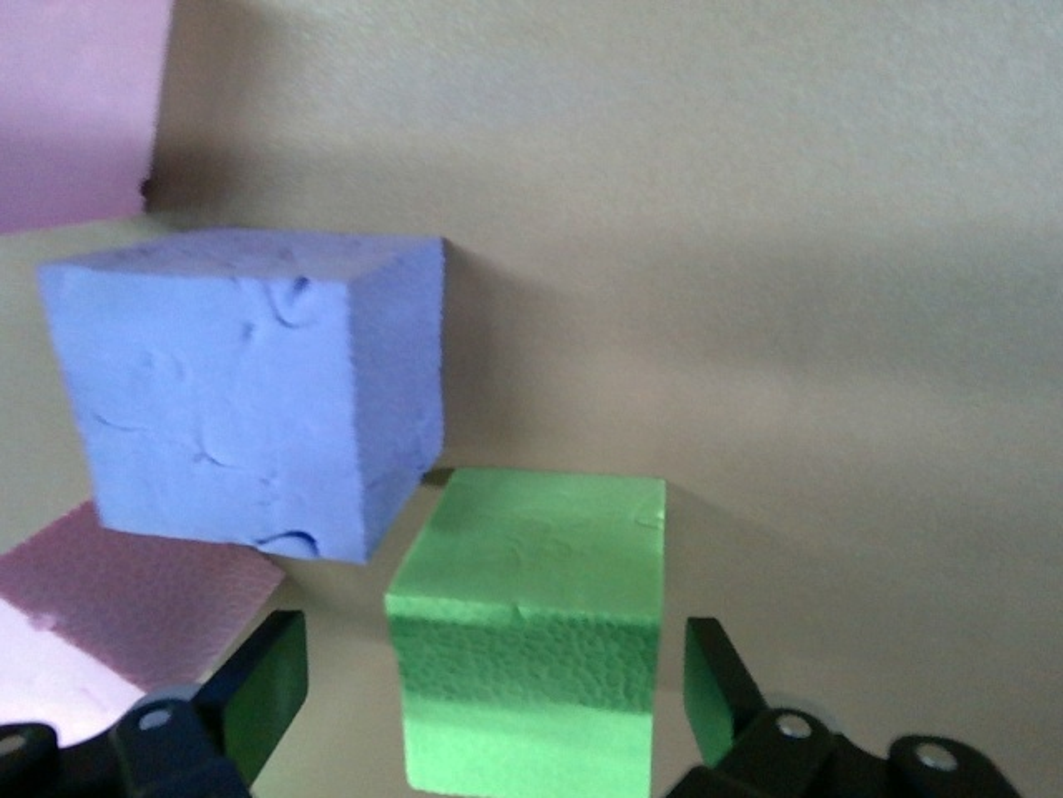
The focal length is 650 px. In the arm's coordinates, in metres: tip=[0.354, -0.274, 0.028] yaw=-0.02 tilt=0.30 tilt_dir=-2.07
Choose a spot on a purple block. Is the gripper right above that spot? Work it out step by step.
Purple block: at (249, 391)
Spot straight below the gripper: (496, 649)
Offset right in the picture ≈ -0.041 m
Offset up in the picture ≈ 0.076 m
Picture right, in the arm's axes = (cos(yaw), sin(yaw)) = (cos(-0.02), sin(-0.02)) = (1.000, -0.020)
Picture up, in the arm's axes = (-sin(yaw), cos(yaw)) = (0.020, 1.000)
Move = offset right × picture right + offset up × picture up = -0.041 × (1.000, -0.020) + 0.076 × (0.020, 1.000) = (-0.039, 0.077) m
Goal = tip + move = (0.354, -0.274) + (-0.039, 0.077) = (0.315, -0.197) m
Length of the move = √((-0.039)² + 0.077²) = 0.086 m
Lined up (within 0.02 m)? 0.086 ≥ 0.02, so no
